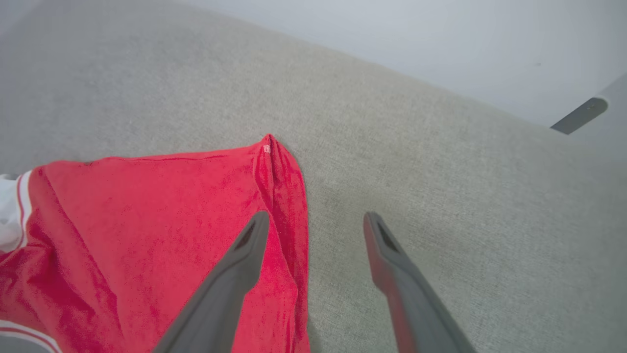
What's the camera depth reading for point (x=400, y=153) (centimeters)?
It's about 24.8 cm away.
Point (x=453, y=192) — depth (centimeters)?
Somewhere near 23.2 cm.
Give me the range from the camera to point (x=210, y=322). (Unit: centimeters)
It's 6.1 cm away.
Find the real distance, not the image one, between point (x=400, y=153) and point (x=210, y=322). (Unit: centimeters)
Around 22.8 cm.
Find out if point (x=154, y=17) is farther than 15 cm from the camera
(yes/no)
Yes
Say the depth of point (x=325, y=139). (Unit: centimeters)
It's roughly 25.3 cm from the lens.
